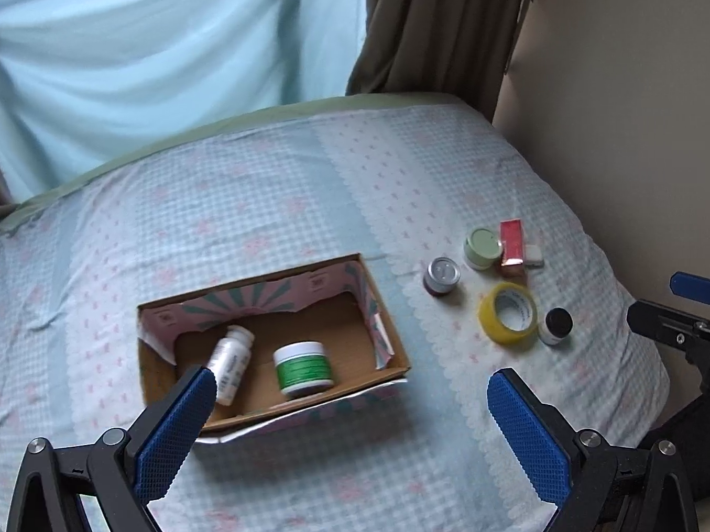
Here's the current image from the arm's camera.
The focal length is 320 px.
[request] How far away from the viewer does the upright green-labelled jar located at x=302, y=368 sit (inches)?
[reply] 15 in.
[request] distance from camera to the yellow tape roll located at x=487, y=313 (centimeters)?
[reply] Around 47 cm.
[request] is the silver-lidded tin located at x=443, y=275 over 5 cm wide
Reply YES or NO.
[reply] YES
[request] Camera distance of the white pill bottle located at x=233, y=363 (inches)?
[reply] 15 in, roughly.
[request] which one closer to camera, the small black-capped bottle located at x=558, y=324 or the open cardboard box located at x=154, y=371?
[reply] The open cardboard box is closer.
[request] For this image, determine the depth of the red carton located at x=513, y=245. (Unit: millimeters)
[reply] Looks like 523 mm.
